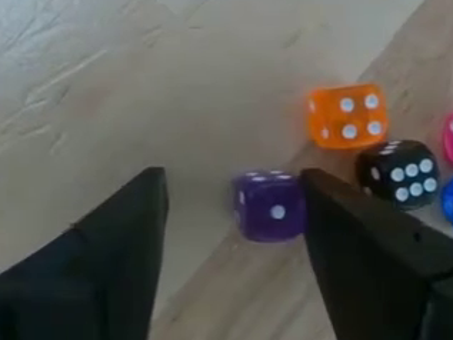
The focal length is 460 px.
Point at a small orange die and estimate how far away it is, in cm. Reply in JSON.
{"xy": [349, 116], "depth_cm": 10.1}
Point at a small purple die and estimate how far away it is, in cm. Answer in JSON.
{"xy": [269, 203], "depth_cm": 10.3}
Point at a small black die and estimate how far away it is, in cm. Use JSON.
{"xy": [396, 165], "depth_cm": 10.5}
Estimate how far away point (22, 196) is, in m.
0.105
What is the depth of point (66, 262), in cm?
6.3
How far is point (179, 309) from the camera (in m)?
0.112
